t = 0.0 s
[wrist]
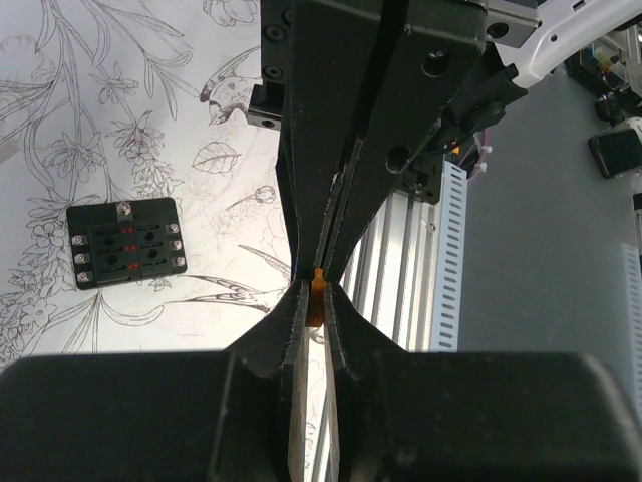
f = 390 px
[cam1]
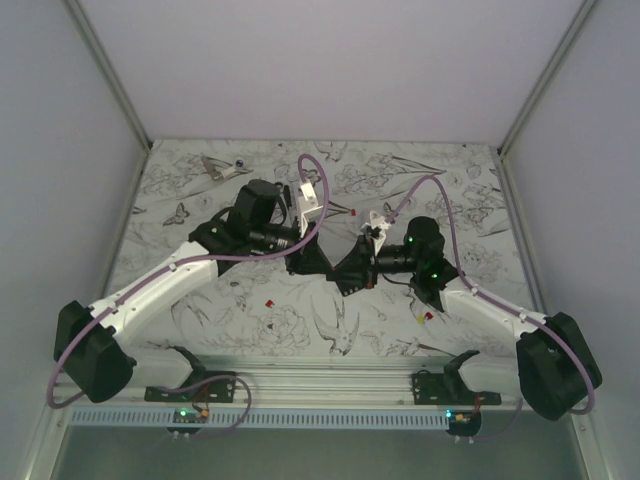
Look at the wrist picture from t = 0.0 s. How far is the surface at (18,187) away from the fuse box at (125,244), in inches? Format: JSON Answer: {"estimate_in": 3.8}
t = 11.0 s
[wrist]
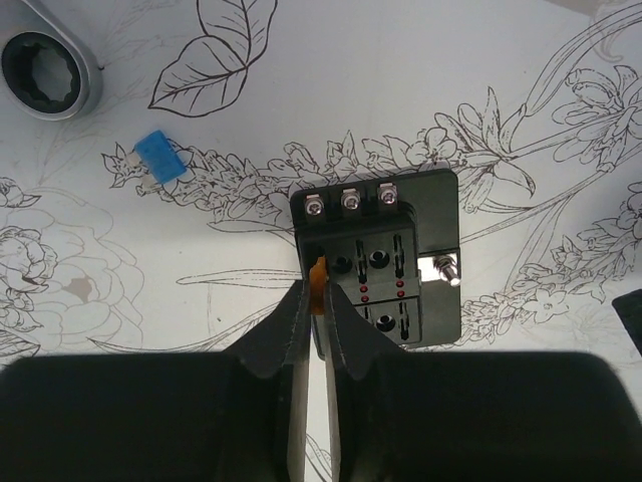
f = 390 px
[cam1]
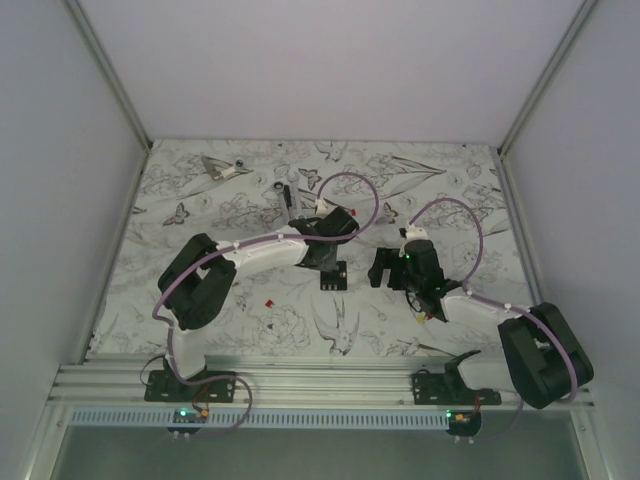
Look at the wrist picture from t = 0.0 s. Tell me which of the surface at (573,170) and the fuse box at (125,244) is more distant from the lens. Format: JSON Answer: {"estimate": "surface at (573,170)"}
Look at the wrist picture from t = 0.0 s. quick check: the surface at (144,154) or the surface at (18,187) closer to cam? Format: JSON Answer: {"estimate": "surface at (18,187)"}
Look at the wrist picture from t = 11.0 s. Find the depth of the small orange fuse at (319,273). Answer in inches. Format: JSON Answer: {"estimate_in": 5.8}
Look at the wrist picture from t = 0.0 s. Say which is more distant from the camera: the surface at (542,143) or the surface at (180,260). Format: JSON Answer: {"estimate": "surface at (542,143)"}
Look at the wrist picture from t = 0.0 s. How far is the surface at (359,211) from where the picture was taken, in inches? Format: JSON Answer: {"estimate_in": 5.5}
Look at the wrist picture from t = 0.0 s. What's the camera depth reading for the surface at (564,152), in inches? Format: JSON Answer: {"estimate_in": 24.9}
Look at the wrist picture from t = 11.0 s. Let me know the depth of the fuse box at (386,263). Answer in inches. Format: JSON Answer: {"estimate_in": 6.2}
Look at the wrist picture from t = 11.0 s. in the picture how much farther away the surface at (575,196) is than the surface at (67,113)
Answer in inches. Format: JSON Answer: {"estimate_in": 1.1}
